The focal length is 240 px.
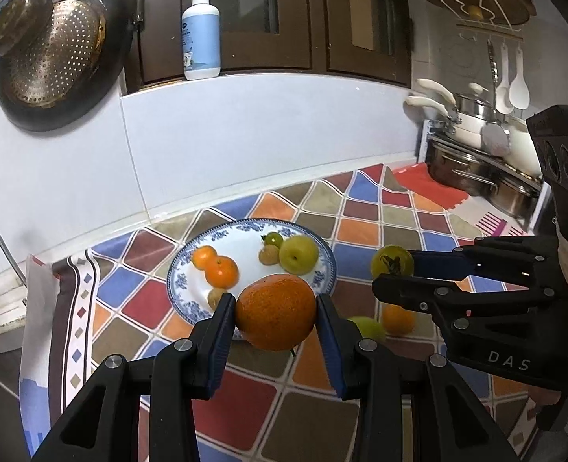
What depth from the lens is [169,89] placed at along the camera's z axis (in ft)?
0.912

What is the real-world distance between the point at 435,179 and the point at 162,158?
2.237 feet

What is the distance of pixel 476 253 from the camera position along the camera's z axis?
121 mm

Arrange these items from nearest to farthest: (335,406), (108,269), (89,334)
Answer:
(335,406), (89,334), (108,269)

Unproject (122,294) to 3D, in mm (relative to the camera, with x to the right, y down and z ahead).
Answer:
(-224, 88, 274)

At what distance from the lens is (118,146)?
0.276 meters

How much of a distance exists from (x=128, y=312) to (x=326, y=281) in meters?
0.256

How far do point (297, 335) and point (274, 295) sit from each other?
22mm

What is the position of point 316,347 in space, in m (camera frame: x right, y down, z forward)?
(0.033, 0.116, 0.222)

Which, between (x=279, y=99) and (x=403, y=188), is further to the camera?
(x=403, y=188)

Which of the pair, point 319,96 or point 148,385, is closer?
point 148,385

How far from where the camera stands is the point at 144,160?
310mm

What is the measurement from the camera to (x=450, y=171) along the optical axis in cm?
53.4

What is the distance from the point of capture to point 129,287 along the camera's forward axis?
0.938ft

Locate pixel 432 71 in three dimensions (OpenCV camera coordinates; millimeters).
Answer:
(464, -493, 521)

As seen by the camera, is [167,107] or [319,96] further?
[319,96]

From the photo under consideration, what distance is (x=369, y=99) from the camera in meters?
0.468

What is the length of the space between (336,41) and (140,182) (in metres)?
0.507

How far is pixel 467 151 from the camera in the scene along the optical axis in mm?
481

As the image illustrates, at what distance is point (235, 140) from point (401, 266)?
1.080 feet

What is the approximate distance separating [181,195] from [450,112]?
70.8cm

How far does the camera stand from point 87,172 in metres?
0.264

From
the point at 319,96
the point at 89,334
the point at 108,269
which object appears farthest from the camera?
the point at 319,96
